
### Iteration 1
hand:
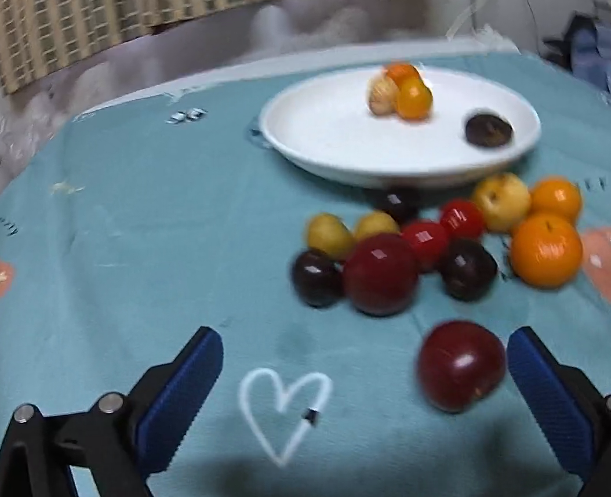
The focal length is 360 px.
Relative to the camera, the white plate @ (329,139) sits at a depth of 0.32 metres.
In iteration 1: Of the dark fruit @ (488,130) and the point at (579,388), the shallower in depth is the point at (579,388).

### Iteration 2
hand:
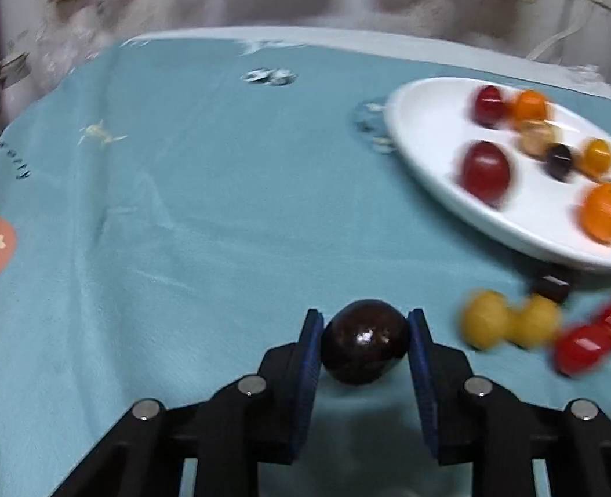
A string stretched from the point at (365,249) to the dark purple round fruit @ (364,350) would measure 0.10 metres.
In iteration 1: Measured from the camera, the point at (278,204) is 0.26 metres away.
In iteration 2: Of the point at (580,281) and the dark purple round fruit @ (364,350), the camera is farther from the point at (580,281).
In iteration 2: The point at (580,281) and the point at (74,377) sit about 0.29 metres from each other.
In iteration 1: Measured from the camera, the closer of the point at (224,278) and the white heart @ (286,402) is the white heart @ (286,402).
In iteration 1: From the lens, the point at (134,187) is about 0.32 metres away.
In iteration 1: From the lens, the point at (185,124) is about 0.41 metres away.
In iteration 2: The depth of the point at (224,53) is 0.40 metres.
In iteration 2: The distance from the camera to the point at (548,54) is 0.81 metres.
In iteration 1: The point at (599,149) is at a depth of 0.24 metres.
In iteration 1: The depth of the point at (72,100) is 0.97 metres.
